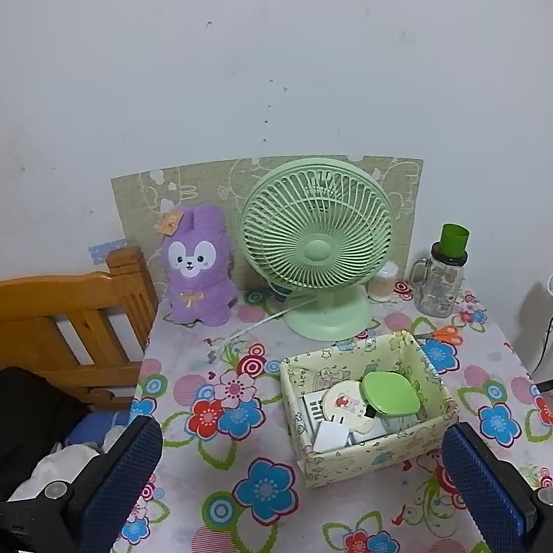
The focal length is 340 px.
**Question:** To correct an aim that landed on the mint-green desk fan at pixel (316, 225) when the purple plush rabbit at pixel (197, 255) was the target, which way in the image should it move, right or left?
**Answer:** left

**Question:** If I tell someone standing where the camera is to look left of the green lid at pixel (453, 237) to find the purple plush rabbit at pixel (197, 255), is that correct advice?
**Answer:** yes

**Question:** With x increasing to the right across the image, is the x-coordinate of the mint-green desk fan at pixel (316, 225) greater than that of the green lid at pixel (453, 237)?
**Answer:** no

